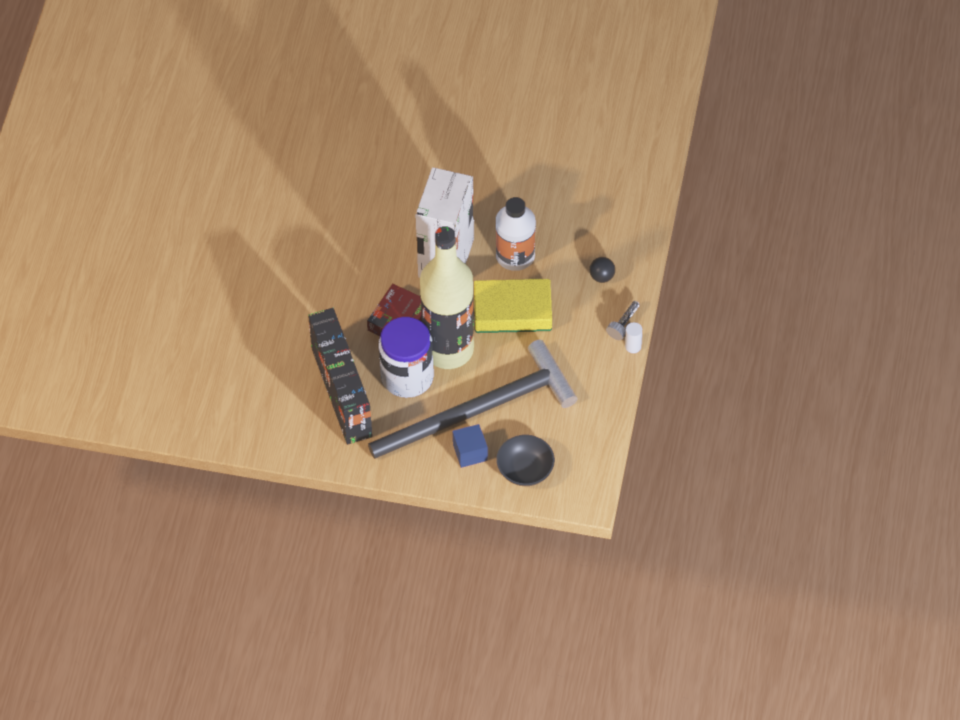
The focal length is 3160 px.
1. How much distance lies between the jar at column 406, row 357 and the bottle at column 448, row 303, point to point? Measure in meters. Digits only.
0.10
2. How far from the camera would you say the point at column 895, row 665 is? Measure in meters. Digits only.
5.34
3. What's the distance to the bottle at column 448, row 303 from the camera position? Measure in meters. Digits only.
4.54
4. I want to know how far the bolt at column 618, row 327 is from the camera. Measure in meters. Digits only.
4.70
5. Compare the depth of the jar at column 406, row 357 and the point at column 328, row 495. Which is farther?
point at column 328, row 495
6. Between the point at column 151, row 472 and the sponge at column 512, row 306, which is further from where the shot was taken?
point at column 151, row 472
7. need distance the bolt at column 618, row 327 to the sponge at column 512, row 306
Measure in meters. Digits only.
0.16
